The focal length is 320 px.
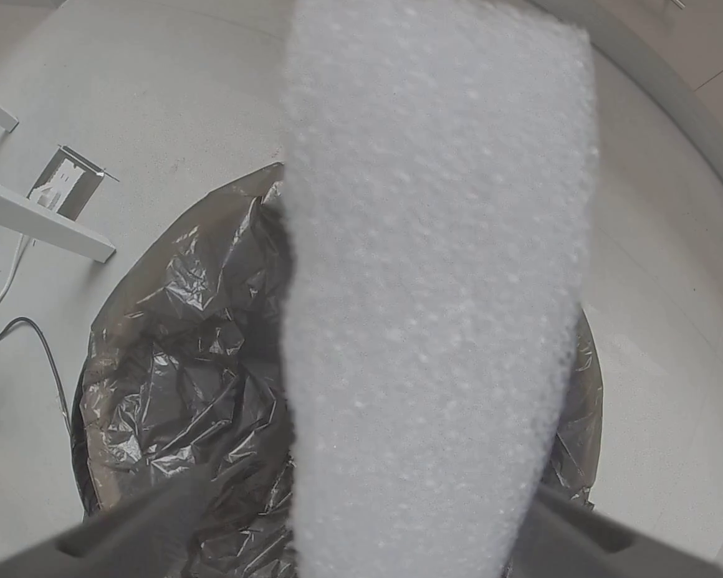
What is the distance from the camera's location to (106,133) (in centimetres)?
35.9

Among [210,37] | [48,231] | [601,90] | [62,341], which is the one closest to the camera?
[48,231]

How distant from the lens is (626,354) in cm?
41.7

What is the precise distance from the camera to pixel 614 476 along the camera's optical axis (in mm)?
386

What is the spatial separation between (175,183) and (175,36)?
0.951ft

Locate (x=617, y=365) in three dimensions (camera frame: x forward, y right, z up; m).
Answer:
(0.411, 0.390, -0.110)

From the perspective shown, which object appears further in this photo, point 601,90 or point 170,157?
point 601,90

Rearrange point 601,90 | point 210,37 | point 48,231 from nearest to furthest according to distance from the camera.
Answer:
1. point 48,231
2. point 210,37
3. point 601,90

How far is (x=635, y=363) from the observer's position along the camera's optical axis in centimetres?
41.7

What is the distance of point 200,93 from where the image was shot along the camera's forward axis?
38.6cm

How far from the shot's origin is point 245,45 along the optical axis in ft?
1.341

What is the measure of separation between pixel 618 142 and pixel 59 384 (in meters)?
0.962

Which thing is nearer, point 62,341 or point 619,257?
point 62,341

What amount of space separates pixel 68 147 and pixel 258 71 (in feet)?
1.010

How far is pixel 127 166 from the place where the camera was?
356mm

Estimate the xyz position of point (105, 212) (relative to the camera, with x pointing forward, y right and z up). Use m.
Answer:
(0.343, -0.332, 0.105)

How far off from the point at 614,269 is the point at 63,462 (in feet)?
2.754

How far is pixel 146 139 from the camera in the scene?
36.6 cm

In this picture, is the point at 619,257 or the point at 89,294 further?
the point at 619,257

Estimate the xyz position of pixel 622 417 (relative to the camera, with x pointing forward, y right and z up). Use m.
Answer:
(0.401, 0.409, -0.191)

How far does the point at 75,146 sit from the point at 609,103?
928mm

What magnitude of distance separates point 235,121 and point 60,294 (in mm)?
327

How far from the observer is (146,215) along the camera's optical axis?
13.82 inches
